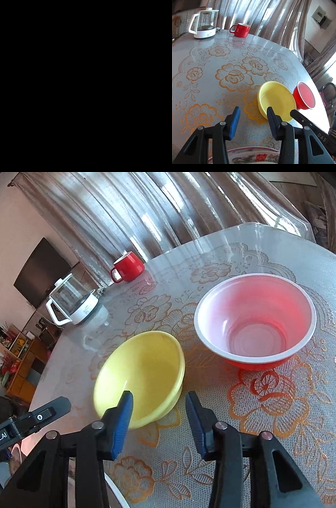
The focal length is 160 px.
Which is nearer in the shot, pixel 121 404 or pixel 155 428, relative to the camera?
pixel 121 404

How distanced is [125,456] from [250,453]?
0.456 feet

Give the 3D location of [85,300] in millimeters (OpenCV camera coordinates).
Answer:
(-287, -145, 491)

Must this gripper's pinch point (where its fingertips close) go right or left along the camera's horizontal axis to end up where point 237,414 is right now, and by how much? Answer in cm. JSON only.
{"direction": "right", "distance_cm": 6.9}

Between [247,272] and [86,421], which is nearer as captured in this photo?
[86,421]

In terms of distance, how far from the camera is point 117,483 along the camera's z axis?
0.114m

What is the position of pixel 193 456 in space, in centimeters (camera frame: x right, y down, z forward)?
(2.5, 10.2, 11.2)

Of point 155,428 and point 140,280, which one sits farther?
point 140,280

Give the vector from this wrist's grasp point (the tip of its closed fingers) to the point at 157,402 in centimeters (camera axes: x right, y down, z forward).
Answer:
(-0.5, 2.1, 3.4)

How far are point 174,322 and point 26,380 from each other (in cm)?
280.6

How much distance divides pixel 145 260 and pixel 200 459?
168.9cm

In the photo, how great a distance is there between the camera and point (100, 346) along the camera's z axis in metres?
0.324

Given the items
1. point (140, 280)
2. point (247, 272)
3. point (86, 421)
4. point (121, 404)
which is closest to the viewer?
point (121, 404)

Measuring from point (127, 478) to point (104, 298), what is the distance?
0.561m

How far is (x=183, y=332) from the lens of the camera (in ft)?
0.733

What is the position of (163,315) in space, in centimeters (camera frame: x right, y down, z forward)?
(-0.8, -4.4, 27.8)

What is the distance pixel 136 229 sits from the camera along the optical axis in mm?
1282

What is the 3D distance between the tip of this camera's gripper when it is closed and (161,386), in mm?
48

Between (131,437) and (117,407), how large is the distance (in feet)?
0.295

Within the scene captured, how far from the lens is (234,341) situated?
17.0 centimetres

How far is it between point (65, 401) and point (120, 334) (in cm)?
19.7

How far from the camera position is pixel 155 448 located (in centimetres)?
13.2

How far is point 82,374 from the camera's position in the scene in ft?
0.951

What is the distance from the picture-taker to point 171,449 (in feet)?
0.409

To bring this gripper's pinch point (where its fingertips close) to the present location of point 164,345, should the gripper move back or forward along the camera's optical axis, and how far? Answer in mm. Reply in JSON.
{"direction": "forward", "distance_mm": 47}

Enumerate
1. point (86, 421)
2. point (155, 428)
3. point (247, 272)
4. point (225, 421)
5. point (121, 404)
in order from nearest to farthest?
point (121, 404) < point (225, 421) < point (155, 428) < point (86, 421) < point (247, 272)

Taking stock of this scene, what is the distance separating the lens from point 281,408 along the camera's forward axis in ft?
0.335
